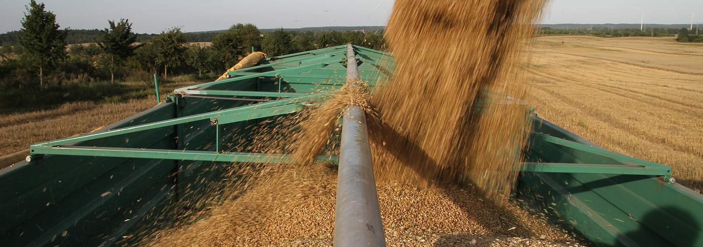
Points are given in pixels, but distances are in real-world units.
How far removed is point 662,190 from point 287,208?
190cm

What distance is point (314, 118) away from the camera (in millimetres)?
2382

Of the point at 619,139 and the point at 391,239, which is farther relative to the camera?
the point at 619,139

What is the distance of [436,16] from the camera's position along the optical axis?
2.24 m

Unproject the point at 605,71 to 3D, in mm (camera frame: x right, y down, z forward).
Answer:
(8932, -1822, 15263)

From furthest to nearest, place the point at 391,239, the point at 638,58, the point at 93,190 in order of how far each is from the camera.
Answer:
the point at 638,58, the point at 93,190, the point at 391,239

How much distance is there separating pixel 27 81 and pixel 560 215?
1610 centimetres

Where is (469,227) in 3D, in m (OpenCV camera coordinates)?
(0.63, 0.56, 2.30)

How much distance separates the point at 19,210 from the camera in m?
1.92

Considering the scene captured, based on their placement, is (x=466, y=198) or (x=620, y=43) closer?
(x=466, y=198)

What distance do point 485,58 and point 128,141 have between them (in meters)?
2.14

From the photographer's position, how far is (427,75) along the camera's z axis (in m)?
2.25

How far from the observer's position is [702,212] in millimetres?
1809

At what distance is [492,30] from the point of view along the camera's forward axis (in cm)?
222

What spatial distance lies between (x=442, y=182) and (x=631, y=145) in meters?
4.53

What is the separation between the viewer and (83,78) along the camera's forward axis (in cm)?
1671

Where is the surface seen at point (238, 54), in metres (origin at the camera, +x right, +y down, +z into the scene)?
(-7.89, -4.82, 30.23)

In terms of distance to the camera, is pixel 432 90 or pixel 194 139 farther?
pixel 194 139

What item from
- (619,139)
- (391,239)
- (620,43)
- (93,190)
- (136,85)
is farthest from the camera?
(620,43)

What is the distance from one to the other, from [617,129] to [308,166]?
5993 mm

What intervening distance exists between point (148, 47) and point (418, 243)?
2884 centimetres

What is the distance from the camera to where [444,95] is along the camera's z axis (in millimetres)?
2253

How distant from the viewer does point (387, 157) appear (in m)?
2.37
